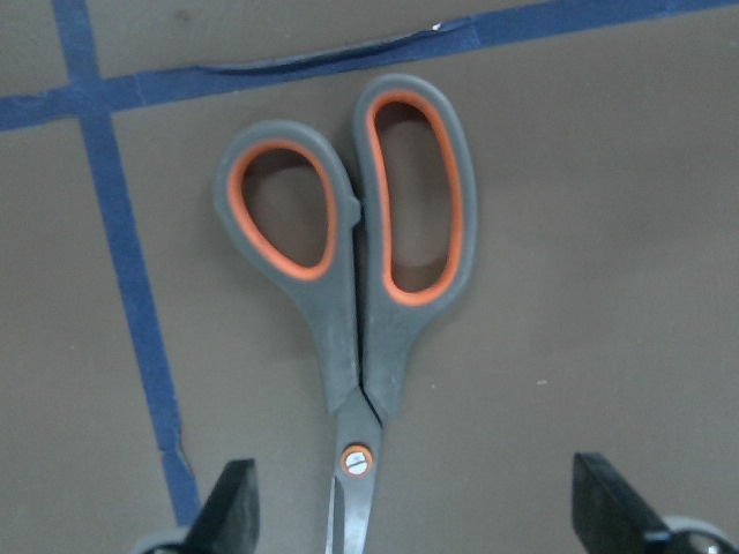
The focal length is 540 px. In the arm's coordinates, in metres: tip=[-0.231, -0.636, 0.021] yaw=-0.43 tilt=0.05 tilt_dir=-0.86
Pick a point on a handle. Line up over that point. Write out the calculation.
Handle: pixel (396, 314)
Spot straight below the gripper: (404, 438)
Offset right in the image ≈ -0.002 m
Offset up in the image ≈ 0.045 m
Image right, in the arm's axes = (cos(yaw), sin(yaw)) = (cos(-0.43), sin(-0.43)) = (0.909, -0.417)
Image up, in the arm's axes = (-sin(yaw), cos(yaw)) = (0.417, 0.909)
Move = offset right × image right + offset up × image up = -0.002 × (0.909, -0.417) + 0.045 × (0.417, 0.909) = (0.017, 0.042) m
Goal = tip + move = (-0.231, -0.636) + (0.017, 0.042) = (-0.214, -0.594) m
Distance to move = √(0.017² + 0.042²) = 0.045 m
Lined up before the move (within 0.02 m)? 0.045 ≥ 0.02, so no
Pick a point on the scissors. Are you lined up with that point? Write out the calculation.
Scissors: pixel (363, 386)
Spot straight below the gripper: (404, 438)
Offset right in the image ≈ -0.013 m
Offset up in the image ≈ 0.021 m
Image right, in the arm's axes = (cos(yaw), sin(yaw)) = (cos(-0.43), sin(-0.43)) = (0.909, -0.417)
Image up, in the arm's axes = (-sin(yaw), cos(yaw)) = (0.417, 0.909)
Move = offset right × image right + offset up × image up = -0.013 × (0.909, -0.417) + 0.021 × (0.417, 0.909) = (-0.003, 0.025) m
Goal = tip + move = (-0.231, -0.636) + (-0.003, 0.025) = (-0.234, -0.611) m
Distance to move = √((-0.003)² + 0.025²) = 0.025 m
Lined up (within 0.02 m)? 0.025 ≥ 0.02, so no
